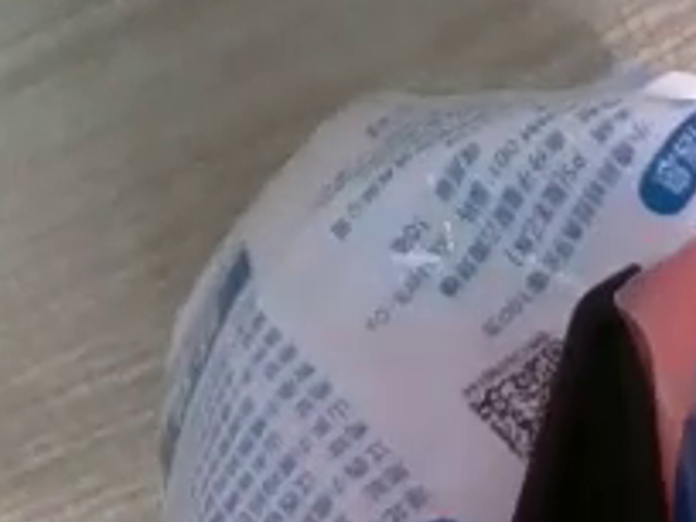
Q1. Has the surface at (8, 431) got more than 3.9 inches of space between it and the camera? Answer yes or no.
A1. Yes

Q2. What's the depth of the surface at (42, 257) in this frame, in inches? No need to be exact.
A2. 8

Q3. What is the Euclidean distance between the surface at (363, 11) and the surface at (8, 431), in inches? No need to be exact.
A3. 4

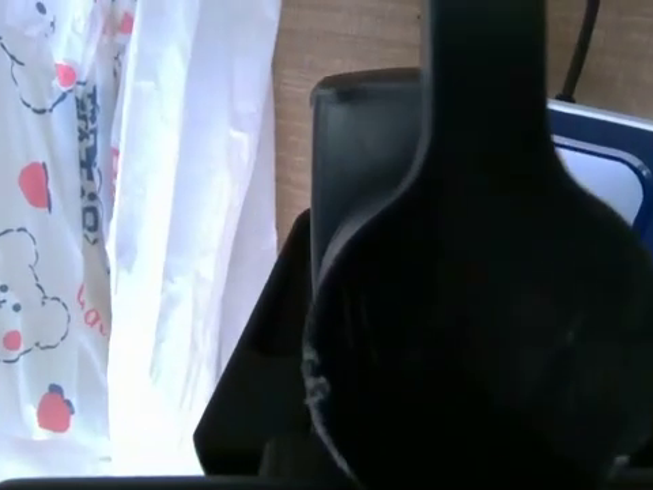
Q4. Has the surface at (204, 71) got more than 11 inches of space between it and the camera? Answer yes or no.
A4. No

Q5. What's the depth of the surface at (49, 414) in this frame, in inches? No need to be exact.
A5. 10

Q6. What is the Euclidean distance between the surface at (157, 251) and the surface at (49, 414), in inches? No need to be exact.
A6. 7

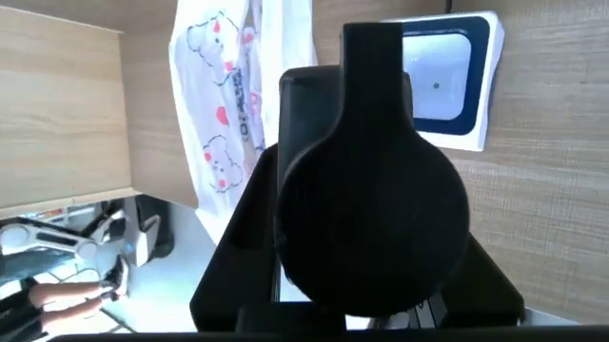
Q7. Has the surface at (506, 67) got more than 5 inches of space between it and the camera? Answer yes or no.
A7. Yes

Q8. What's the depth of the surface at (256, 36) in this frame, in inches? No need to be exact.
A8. 15

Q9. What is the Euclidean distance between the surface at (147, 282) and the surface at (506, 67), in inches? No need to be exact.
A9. 97

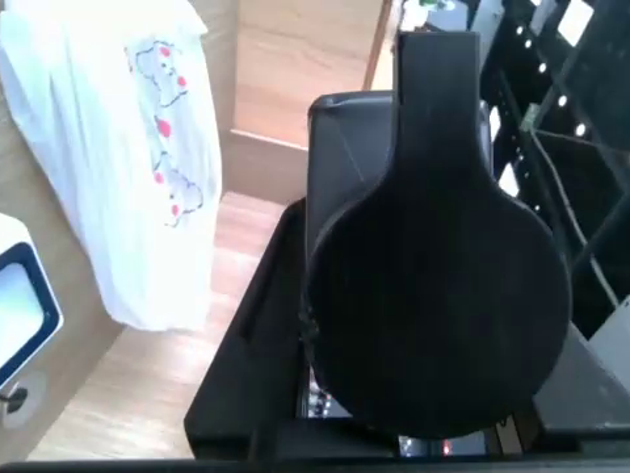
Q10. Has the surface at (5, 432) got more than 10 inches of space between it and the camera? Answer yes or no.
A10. Yes

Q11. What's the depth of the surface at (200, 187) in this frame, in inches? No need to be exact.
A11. 21

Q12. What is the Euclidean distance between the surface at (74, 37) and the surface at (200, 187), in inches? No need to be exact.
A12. 9

